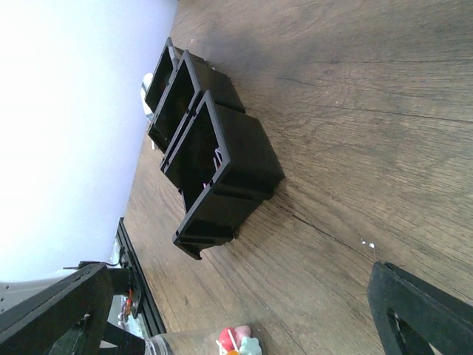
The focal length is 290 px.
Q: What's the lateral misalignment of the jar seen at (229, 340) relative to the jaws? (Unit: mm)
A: Left: 9 millimetres
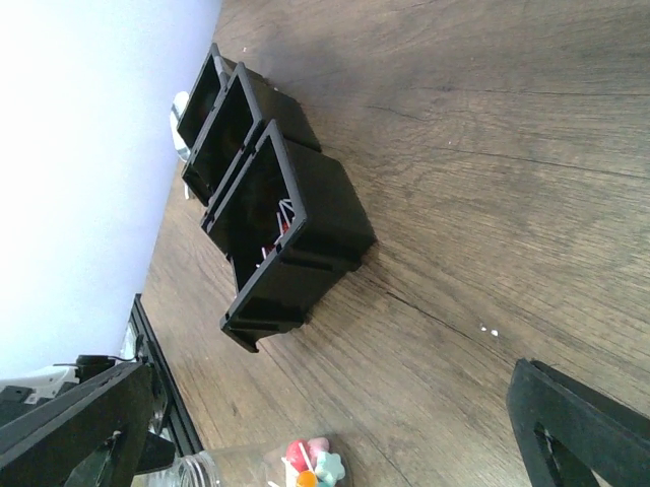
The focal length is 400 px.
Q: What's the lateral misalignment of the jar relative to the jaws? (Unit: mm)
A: Left: 11 millimetres
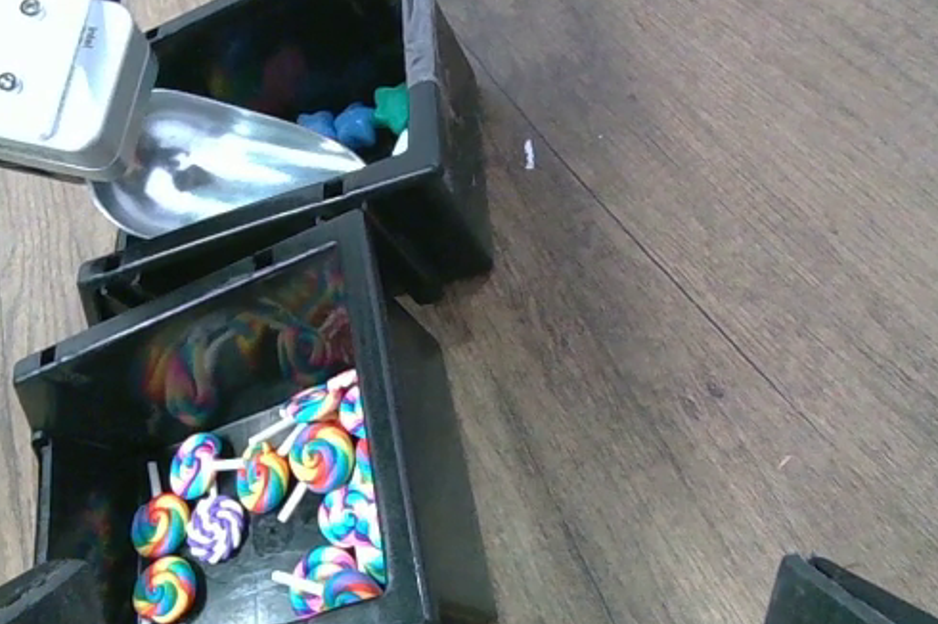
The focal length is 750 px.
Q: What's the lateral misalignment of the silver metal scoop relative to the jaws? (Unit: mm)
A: Left: 86 millimetres
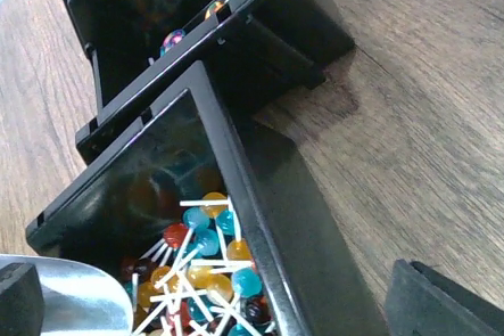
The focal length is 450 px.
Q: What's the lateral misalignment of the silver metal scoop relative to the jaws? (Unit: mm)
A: Left: 66 millimetres
